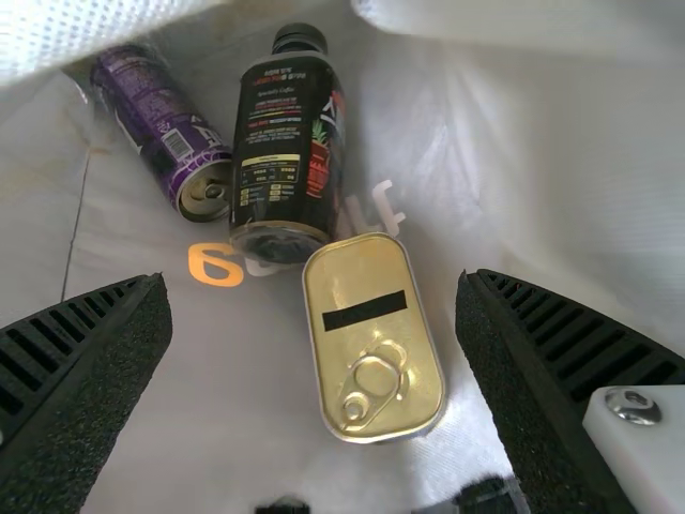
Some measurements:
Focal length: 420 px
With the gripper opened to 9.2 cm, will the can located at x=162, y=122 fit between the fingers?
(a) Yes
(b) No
(a)
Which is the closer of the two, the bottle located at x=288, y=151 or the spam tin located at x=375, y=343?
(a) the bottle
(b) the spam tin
(b)
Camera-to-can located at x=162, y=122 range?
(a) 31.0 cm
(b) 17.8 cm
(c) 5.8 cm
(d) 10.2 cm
(a)
